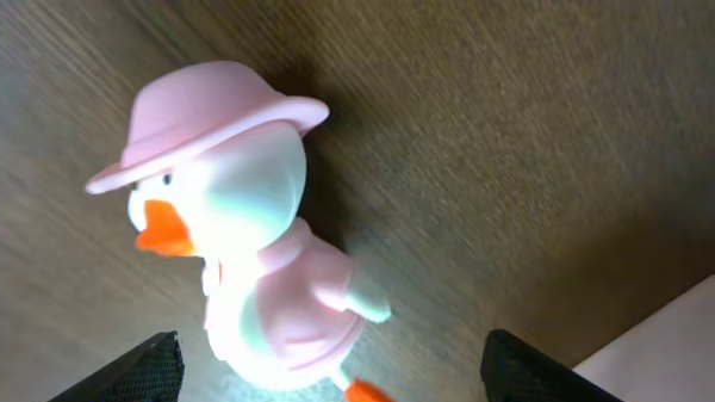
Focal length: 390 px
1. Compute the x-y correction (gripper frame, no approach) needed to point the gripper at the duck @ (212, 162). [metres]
The gripper should go 0.029 m to the left and 0.042 m up.
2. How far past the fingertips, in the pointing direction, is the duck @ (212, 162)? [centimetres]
Around 2.1 cm to go.
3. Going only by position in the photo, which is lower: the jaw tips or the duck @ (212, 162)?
In the photo, the jaw tips appear lower than the duck @ (212, 162).
